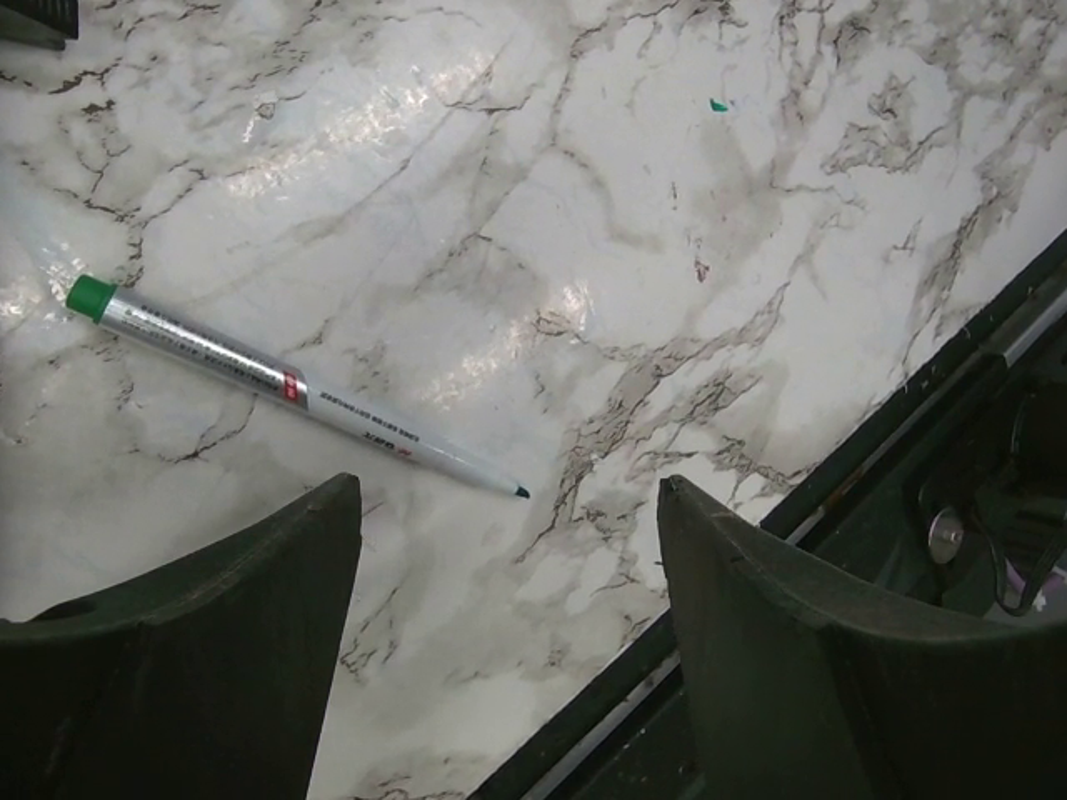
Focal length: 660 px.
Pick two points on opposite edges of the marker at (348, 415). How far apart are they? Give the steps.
Physical size ~ 13.7 cm
Edges: (72, 289), (527, 497)
Size in the image = sqrt((527 - 72)**2 + (497 - 289)**2) = 500 px
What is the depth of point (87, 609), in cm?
7.5
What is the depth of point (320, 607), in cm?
12.1
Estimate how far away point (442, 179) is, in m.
0.194
